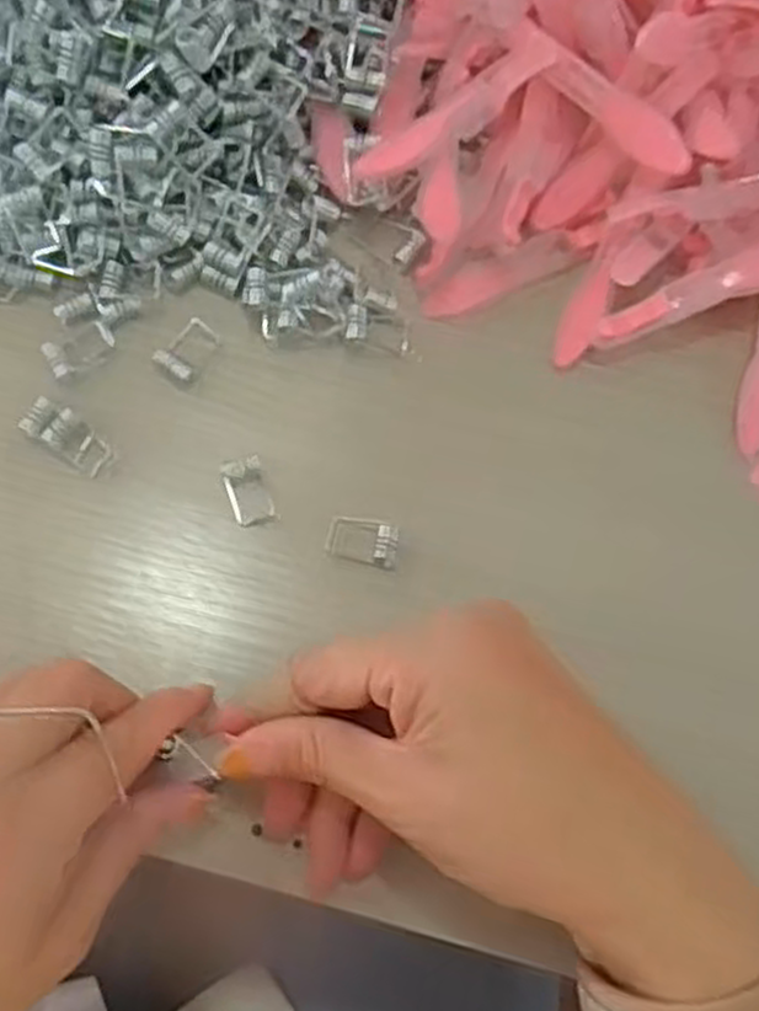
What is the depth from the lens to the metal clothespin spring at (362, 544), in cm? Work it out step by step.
Edges: (326, 544), (399, 544)
Actual size parallel to the image plane ≈ 2.4 cm
Apparent size = 399 − 326 = 73 px
Focal length ≈ 990 px
Distance = focal length × actual size ÷ apparent size = 990 × 2.4 ÷ 73 = 32.5 cm
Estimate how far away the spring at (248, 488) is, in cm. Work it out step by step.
Edges: (238, 459), (258, 528)
Actual size parallel to the image plane ≈ 2.4 cm
Apparent size = √((258 − 238)² + (528 − 459)²) = 72 px
Distance = focal length × actual size ÷ apparent size = 990 × 2.4 ÷ 72 = 33.0 cm
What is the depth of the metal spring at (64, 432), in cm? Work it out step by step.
Edges: (29, 408), (106, 466)
Actual size parallel to the image plane ≈ 3.2 cm
Apparent size = √((106 − 29)² + (466 − 408)²) = 96 px
Distance = focal length × actual size ÷ apparent size = 990 × 3.2 ÷ 96 = 33.0 cm
